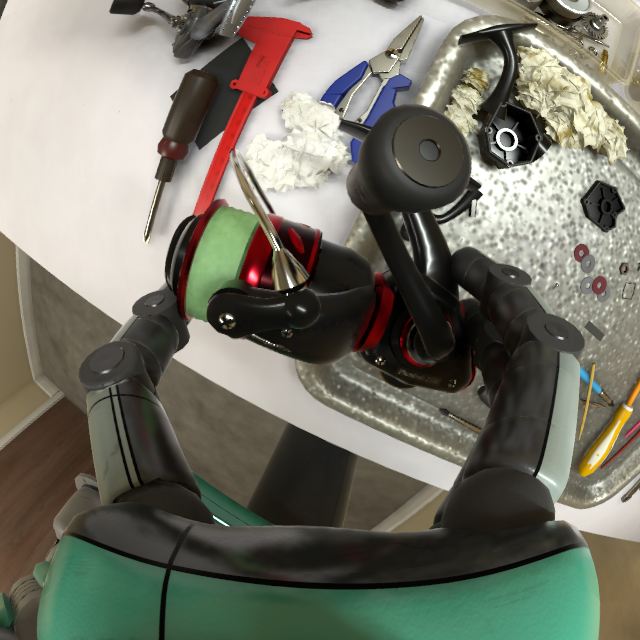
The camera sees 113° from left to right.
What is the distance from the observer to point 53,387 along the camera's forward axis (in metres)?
1.807

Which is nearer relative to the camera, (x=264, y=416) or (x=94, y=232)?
(x=94, y=232)

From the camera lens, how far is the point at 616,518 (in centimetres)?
25.9

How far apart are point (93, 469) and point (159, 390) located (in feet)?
2.858

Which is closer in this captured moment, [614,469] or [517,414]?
[517,414]

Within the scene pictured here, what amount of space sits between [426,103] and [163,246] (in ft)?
0.744

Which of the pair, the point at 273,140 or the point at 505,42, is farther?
the point at 273,140

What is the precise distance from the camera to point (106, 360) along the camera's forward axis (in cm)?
7.7

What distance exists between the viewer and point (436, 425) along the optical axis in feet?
0.820

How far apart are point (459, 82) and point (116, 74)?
284 mm

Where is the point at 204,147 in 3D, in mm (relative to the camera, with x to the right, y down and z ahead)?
(-86, -129, 207)

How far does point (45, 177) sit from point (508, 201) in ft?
1.486

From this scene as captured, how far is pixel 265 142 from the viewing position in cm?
18.9

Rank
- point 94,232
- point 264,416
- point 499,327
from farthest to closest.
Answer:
point 264,416
point 94,232
point 499,327

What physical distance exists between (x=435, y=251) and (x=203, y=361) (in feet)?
0.789

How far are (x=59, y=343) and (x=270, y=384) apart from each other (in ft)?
6.820

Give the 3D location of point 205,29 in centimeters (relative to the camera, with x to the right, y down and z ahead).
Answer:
(-7.3, -18.6, 13.8)

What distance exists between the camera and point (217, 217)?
0.317 feet

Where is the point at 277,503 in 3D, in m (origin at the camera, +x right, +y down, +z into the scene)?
(-0.064, 0.279, 0.434)

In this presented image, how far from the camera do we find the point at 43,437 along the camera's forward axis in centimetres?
149.3

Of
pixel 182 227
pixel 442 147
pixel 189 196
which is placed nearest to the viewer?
pixel 442 147

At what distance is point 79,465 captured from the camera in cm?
150.7

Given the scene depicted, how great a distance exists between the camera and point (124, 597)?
0.069 ft
